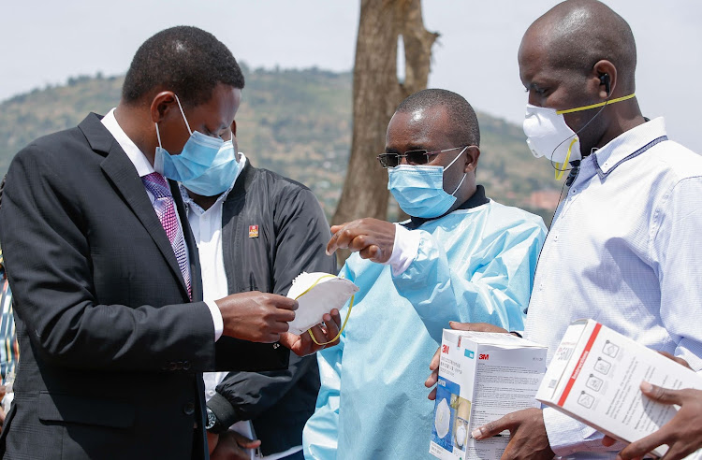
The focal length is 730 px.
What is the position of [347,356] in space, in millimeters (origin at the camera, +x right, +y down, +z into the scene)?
(-15, 581, 3340)

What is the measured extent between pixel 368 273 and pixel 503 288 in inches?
26.2

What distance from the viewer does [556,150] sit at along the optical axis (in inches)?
98.9

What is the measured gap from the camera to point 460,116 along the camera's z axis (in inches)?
141

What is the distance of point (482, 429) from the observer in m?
2.16

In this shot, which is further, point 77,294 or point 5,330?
point 5,330

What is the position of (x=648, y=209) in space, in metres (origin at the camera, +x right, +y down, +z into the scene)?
(0.88, -0.06, 2.16)

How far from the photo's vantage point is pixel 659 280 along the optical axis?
2141 millimetres

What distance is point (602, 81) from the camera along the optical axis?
2.34 m

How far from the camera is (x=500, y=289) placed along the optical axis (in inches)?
120

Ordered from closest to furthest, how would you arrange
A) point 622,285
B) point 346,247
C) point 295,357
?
point 622,285 → point 346,247 → point 295,357

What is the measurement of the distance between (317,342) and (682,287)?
4.71 ft

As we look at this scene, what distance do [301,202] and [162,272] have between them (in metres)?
1.39

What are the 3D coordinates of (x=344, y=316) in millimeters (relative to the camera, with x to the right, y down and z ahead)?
(-29, 406, 3422)

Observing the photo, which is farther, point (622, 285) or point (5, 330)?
point (5, 330)

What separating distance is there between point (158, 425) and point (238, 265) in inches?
48.8

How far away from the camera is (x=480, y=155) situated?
359cm

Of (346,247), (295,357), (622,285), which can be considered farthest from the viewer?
(295,357)

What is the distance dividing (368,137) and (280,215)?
3873 mm

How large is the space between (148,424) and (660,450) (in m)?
1.60

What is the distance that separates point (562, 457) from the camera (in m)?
2.23

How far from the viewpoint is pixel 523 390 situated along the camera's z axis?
223 centimetres
